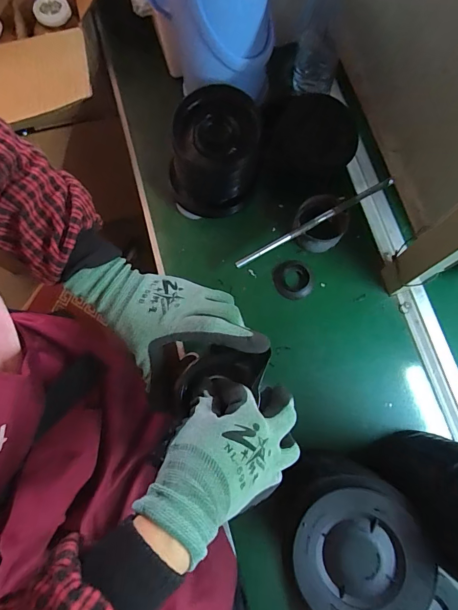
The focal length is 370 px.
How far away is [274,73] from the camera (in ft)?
2.177

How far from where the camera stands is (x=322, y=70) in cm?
55.3

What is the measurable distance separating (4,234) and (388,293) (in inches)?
18.82

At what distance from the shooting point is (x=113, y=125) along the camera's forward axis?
743 mm

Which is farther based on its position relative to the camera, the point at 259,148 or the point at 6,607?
the point at 259,148

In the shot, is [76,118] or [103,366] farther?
[76,118]

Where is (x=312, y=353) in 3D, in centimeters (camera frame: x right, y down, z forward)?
(11.9, 6.8, 52.7)

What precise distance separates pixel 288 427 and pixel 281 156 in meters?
0.384

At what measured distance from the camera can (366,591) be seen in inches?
11.55

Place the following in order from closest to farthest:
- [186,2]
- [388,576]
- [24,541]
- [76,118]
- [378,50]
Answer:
[388,576]
[24,541]
[186,2]
[378,50]
[76,118]

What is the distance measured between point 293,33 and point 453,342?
1.769 feet

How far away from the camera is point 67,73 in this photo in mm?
508

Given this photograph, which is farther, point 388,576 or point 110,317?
point 110,317

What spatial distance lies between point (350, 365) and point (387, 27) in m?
0.431

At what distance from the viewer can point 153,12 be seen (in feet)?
1.684

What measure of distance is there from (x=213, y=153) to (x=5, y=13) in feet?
1.416

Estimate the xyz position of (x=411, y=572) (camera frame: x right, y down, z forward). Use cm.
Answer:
(14.2, 20.8, 29.0)

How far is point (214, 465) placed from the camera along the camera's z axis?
25.8 centimetres

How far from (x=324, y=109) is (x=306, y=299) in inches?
10.57

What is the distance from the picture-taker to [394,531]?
30.0 cm

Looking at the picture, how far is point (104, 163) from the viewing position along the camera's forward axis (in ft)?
2.563

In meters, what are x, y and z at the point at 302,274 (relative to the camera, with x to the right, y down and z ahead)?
(0.108, -0.045, 0.548)

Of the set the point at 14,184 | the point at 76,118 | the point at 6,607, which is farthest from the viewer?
the point at 76,118
